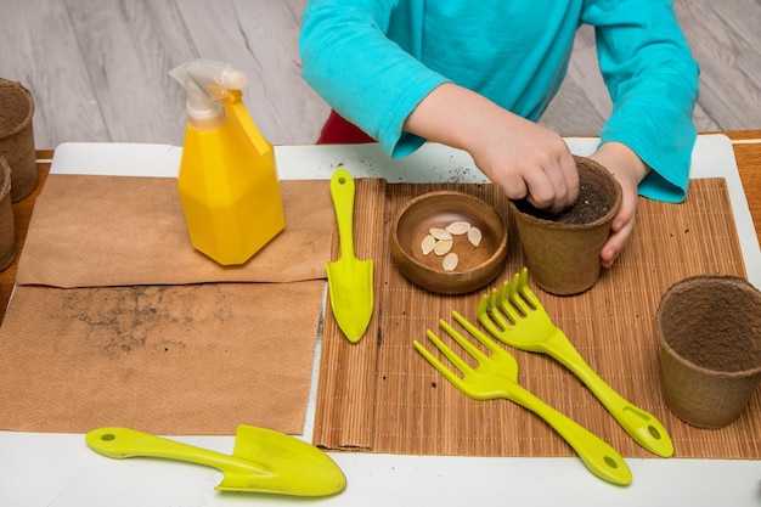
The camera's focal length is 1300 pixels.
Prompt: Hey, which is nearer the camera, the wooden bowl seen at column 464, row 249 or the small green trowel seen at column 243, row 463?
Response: small green trowel

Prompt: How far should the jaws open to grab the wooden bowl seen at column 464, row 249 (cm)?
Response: 10.5

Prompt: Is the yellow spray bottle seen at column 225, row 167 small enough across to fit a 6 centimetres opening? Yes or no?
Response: No

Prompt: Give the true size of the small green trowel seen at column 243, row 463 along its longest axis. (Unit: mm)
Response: 205

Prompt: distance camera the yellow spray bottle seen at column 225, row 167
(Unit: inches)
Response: 42.8

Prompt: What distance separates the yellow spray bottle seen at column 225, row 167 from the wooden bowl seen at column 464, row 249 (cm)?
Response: 23.2

